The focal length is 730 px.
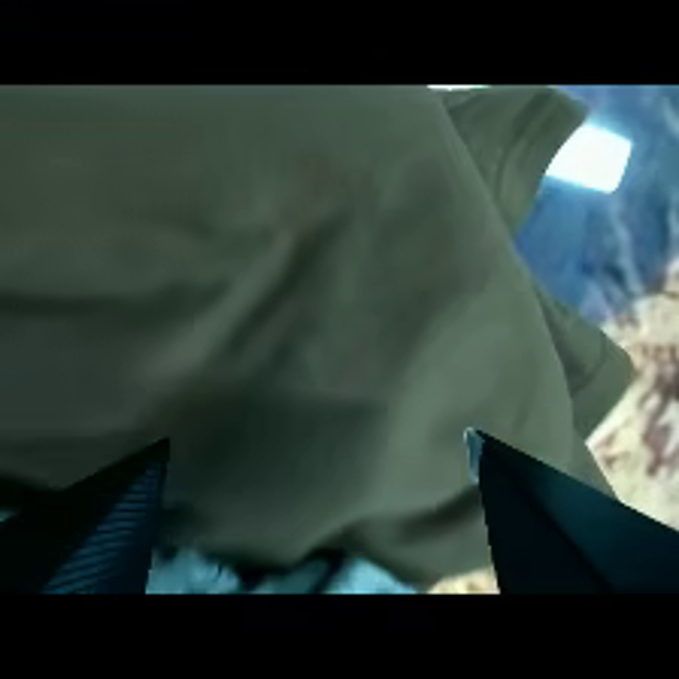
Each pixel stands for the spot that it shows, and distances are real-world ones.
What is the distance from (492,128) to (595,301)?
0.084m

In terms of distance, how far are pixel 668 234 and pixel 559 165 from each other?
0.193 feet

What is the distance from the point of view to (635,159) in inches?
11.10

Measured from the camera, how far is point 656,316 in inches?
11.96

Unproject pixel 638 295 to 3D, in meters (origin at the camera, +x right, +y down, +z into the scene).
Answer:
(0.132, -0.023, 0.299)

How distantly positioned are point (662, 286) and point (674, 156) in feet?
0.171

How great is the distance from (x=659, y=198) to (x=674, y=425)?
10.2cm

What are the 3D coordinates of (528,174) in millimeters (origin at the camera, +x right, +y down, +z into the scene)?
(79, -66, 272)

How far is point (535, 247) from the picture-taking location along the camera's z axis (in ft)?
0.926

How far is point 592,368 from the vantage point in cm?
30.0

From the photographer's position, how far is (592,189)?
11.07 inches

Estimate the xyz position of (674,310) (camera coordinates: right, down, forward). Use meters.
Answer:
(0.150, -0.017, 0.305)

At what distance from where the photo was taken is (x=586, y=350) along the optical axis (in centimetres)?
29.7

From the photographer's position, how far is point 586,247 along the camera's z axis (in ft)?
0.942

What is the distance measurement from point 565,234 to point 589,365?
56mm

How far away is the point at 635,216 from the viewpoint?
289 millimetres

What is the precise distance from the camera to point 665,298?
0.303 metres

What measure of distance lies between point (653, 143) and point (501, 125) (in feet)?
0.216
